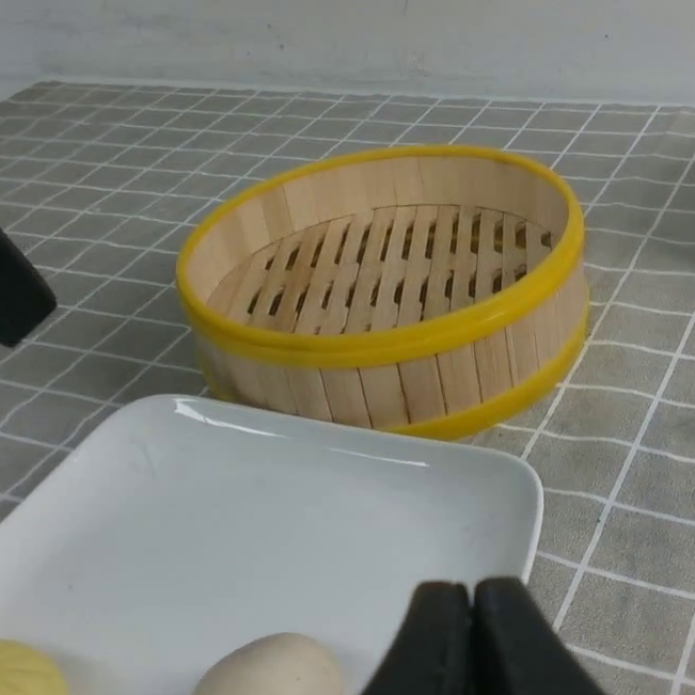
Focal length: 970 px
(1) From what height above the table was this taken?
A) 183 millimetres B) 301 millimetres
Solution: B
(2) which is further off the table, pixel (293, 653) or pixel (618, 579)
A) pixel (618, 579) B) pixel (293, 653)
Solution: B
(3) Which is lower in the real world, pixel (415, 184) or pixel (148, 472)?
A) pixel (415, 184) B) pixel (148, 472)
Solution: B
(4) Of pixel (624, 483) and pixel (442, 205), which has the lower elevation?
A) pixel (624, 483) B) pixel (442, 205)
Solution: A
